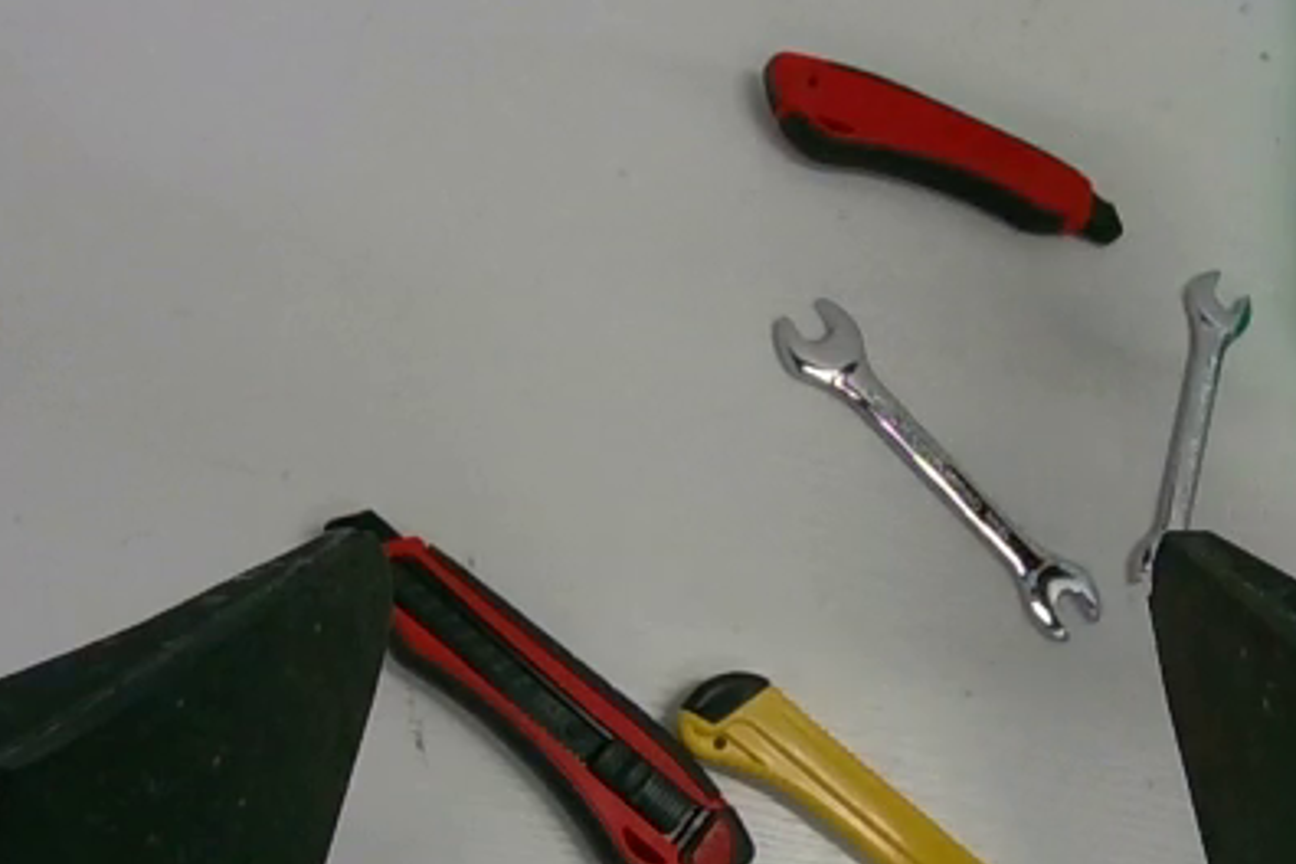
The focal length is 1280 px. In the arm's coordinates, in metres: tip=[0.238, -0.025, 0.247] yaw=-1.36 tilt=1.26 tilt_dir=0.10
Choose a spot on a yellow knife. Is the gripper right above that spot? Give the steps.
Yellow knife: at (738, 724)
Where the gripper would land: (521, 761)
Gap right in the image ≈ 0.064 m
Gap up in the image ≈ 0.013 m
Image right, in the arm's axes = (cos(yaw), sin(yaw)) = (cos(-1.36), sin(-1.36)) = (0.209, -0.978)
Image up, in the arm's axes = (-sin(yaw), cos(yaw)) = (0.978, 0.209)
Move = gap right * image right + gap up * image up = 0.064 * (0.209, -0.978) + 0.013 * (0.978, 0.209) = (0.026, -0.060) m
Goal = tip + move = (0.238, -0.025) + (0.026, -0.060) = (0.264, -0.085) m
Length of the move = sqrt(0.026^2 + (-0.060)^2) = 0.065 m
Lined up (within 0.02 m)? 0.065 >= 0.02, so no
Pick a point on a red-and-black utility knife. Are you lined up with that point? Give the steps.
Red-and-black utility knife: at (849, 119)
Where the gripper would land: (521, 761)
Gap right in the image ≈ 0.100 m
Gap up in the image ≈ 0.233 m
Image right, in the arm's axes = (cos(yaw), sin(yaw)) = (cos(-1.36), sin(-1.36)) = (0.209, -0.978)
Image up, in the arm's axes = (-sin(yaw), cos(yaw)) = (0.978, 0.209)
Move = gap right * image right + gap up * image up = 0.100 * (0.209, -0.978) + 0.233 * (0.978, 0.209) = (0.249, -0.049) m
Goal = tip + move = (0.238, -0.025) + (0.249, -0.049) = (0.487, -0.074) m
Length of the move = sqrt(0.249^2 + (-0.049)^2) = 0.254 m
Lined up (within 0.02 m)? 0.254 >= 0.02, so no
